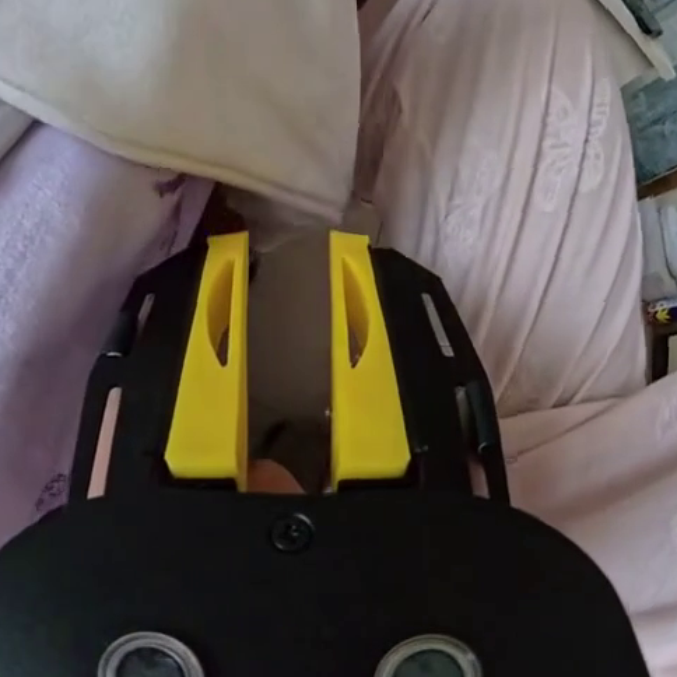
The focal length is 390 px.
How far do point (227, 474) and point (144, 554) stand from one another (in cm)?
2.1

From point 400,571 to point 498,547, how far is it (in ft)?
0.050

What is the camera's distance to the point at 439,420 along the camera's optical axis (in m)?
0.078

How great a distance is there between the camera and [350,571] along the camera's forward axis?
0.052 meters

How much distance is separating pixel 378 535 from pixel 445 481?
0.064 feet

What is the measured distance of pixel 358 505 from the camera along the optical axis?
59 millimetres

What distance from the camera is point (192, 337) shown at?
8.5 cm

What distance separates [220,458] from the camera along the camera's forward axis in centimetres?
6.9

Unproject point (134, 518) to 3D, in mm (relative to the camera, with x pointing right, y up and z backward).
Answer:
(-29, -29, -53)

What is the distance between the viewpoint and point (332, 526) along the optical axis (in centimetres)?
5.7

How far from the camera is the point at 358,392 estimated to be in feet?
0.265

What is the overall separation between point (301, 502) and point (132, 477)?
0.030 metres

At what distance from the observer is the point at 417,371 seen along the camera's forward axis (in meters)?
0.085

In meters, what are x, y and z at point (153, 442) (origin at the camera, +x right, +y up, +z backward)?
(-0.033, -0.021, -0.069)

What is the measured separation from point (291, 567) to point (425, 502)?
22 millimetres

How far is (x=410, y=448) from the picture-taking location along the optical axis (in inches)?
2.90

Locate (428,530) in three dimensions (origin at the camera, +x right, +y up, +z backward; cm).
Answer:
(1.3, -2.9, -5.7)
